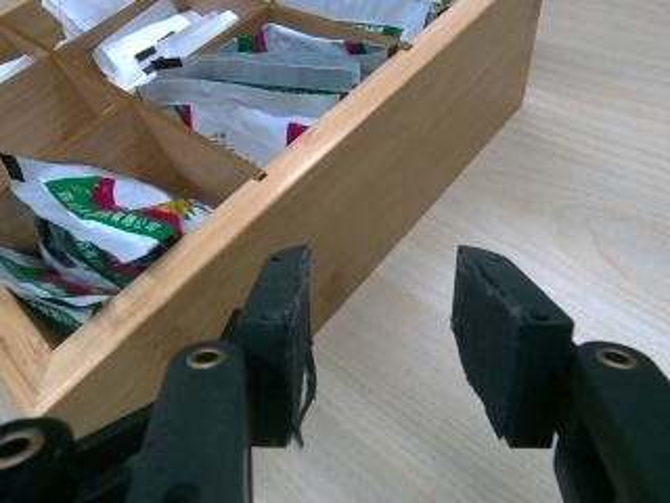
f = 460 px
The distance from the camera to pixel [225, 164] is 14.0 cm.
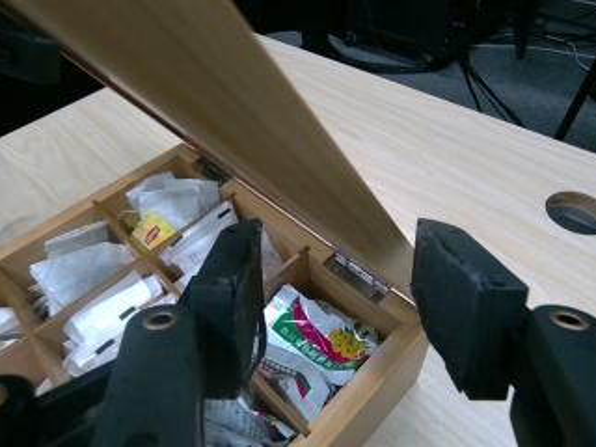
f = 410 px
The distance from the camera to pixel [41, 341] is 21.6 cm.
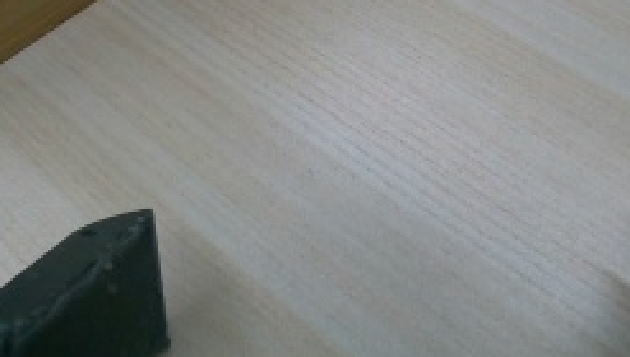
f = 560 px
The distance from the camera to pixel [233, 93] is 12.5 cm.
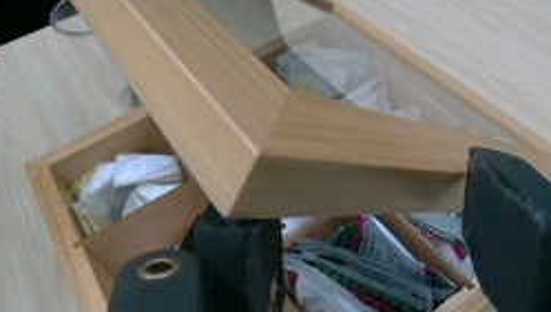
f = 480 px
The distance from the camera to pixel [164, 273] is 6.9 cm.
